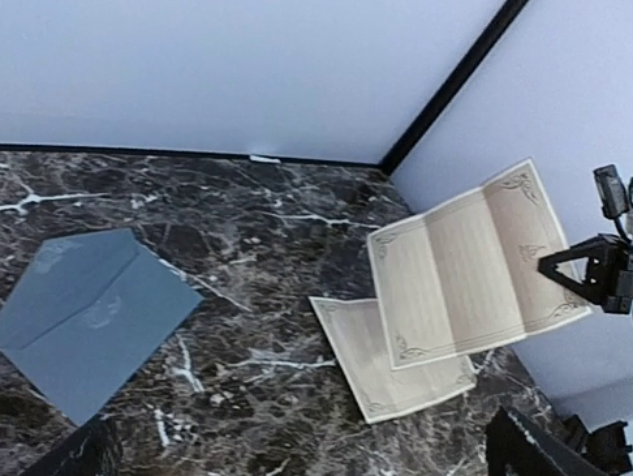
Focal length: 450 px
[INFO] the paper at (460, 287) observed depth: 485 millimeters
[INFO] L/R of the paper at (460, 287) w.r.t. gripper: right
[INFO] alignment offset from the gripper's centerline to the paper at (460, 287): 185 millimeters to the right, then 197 millimeters down
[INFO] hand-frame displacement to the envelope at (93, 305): 214 millimeters to the left, then 181 millimeters down, then 281 millimeters forward
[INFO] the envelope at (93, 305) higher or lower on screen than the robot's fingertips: higher
